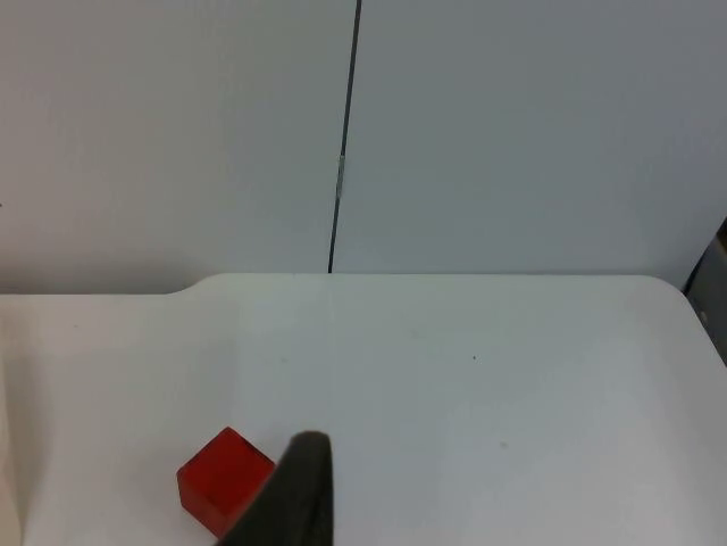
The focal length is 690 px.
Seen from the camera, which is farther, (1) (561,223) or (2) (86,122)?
(1) (561,223)

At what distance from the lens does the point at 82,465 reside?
0.524 metres

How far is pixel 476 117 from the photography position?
0.578m

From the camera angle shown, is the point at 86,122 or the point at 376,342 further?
the point at 376,342

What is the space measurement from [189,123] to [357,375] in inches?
10.07

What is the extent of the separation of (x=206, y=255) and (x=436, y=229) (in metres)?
0.222

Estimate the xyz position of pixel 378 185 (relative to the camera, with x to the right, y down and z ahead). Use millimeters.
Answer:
(15, -96, 619)

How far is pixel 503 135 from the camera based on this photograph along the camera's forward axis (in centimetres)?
59.5

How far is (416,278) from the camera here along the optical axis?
28.27 inches

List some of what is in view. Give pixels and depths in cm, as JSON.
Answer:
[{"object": "grey partition wall", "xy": [511, 137], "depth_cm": 59.7}, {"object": "block", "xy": [225, 479], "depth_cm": 47.9}, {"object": "table", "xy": [477, 388], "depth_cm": 62.2}]

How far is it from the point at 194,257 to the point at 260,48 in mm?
225

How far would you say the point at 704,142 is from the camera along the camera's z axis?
2.056ft

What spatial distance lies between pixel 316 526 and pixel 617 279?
2.384 feet

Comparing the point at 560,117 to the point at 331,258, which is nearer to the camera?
the point at 560,117

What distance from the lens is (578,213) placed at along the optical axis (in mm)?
675

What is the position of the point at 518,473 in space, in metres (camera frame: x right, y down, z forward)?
(0.126, 0.146, 0.562)

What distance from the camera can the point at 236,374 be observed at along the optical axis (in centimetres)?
60.3

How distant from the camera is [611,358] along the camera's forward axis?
2.193ft
